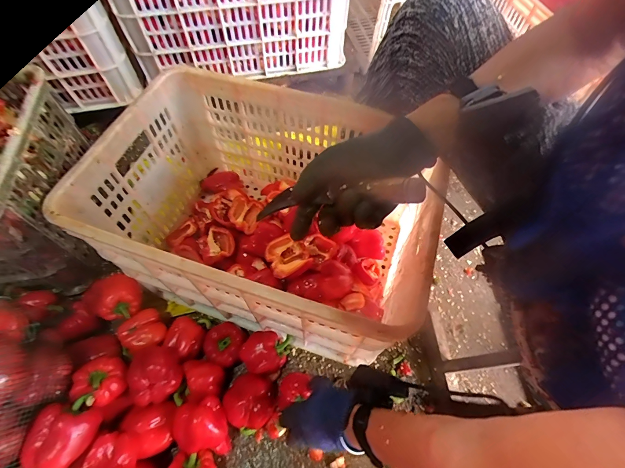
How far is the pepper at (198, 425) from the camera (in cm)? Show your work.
Edge pixels: (214, 396), (214, 452)
Physical size ≈ 9.1 cm
Size in pixels = 452 − 396 = 56 px
Focal length ≈ 330 px
Depth = focal length × physical size / size in pixels = 330 × 9.1 / 56 = 53.6 cm
